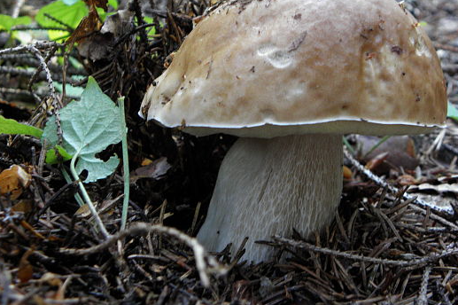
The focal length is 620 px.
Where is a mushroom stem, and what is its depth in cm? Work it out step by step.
Position in the image: (274, 191)
Endpoints: (199, 239), (341, 147)
Apparent size = sqrt((341 - 199)^2 + (239 - 147)^2) = 169 px
Actual size ≈ 7.0 cm
Distance = focal length * actual size / apparent size = 620 * 7.0 / 169 = 25.7 cm
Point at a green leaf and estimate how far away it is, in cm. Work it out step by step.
Position in the image: (89, 131)
Endpoints: (88, 79), (91, 181)
Apparent size = sqrt((91 - 88)^2 + (181 - 79)^2) = 102 px
Actual size ≈ 4.0 cm
Distance = focal length * actual size / apparent size = 620 * 4.0 / 102 = 24.3 cm
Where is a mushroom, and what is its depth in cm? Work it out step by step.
Position in the image: (294, 99)
Endpoints: (198, 232), (398, 3)
Apparent size = sqrt((398 - 198)^2 + (232 - 3)^2) = 304 px
Actual size ≈ 11.1 cm
Distance = focal length * actual size / apparent size = 620 * 11.1 / 304 = 22.6 cm
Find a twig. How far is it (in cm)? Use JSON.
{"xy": [381, 261], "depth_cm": 23.1}
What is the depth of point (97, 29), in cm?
27.6
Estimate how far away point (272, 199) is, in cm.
25.3
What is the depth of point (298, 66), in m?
0.213
